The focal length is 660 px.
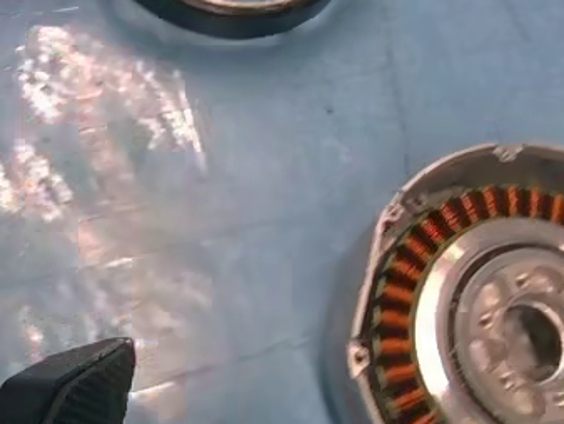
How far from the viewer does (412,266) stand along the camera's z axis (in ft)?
0.506

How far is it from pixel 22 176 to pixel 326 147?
0.079m

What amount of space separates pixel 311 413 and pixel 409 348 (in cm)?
3.2

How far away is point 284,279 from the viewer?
0.557 feet

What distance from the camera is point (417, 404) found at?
14.2 centimetres

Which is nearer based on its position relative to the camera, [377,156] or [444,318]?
[444,318]

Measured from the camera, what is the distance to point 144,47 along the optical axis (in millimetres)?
182

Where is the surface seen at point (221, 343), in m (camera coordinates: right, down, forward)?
(-0.015, 0.032, 0.160)

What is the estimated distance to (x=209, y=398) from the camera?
155 mm

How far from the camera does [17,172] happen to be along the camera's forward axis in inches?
6.41

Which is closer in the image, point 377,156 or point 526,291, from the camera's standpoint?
point 526,291

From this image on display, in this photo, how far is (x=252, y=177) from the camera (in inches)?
6.96

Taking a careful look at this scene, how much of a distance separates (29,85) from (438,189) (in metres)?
0.105

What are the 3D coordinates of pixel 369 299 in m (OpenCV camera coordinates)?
(0.019, 0.020, 0.146)

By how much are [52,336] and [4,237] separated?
1.04 inches

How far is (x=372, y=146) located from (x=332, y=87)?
0.020 metres

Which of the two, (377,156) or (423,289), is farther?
(377,156)

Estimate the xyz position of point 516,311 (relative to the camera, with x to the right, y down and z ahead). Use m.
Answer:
(0.056, 0.024, 0.155)

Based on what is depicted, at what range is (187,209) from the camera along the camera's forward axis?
170 millimetres

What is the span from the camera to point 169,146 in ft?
0.571
